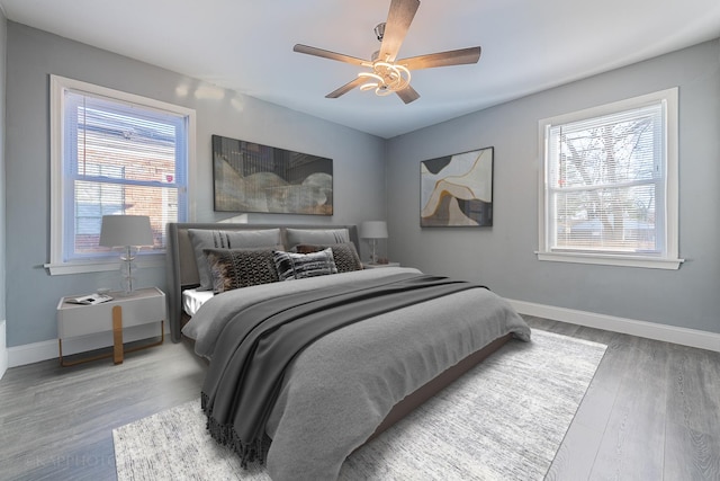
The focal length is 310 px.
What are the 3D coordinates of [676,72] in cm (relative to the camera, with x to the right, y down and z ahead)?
(287, -152, 277)

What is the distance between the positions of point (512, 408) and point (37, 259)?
3652mm

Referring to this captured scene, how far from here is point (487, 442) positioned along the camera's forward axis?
1.52m

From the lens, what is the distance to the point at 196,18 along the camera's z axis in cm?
229

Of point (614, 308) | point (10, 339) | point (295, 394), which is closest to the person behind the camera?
point (295, 394)

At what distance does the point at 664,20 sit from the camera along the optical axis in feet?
7.67

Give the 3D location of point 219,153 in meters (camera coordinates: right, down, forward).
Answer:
(-1.54, -0.95, 3.36)

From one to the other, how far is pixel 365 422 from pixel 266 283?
1.69 metres

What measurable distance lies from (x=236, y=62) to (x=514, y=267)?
383 cm

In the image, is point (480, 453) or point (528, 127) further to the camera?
point (528, 127)

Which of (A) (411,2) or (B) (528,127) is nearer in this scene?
(A) (411,2)

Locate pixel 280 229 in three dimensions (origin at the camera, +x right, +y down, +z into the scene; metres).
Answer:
(-0.96, -0.14, 3.69)

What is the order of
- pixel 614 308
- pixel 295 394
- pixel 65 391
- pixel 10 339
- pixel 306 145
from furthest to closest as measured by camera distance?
pixel 306 145, pixel 614 308, pixel 10 339, pixel 65 391, pixel 295 394

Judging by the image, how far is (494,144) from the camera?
3949mm

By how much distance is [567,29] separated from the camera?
2.43 m

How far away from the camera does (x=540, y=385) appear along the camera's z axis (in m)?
2.04

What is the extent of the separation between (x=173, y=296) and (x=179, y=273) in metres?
0.23

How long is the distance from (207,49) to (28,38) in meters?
1.29

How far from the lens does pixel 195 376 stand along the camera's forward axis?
7.24 feet

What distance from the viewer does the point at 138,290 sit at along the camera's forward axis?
2834 mm

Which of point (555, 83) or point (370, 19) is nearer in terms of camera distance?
point (370, 19)

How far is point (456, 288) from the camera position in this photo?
8.07 feet

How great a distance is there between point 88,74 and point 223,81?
1.11 m
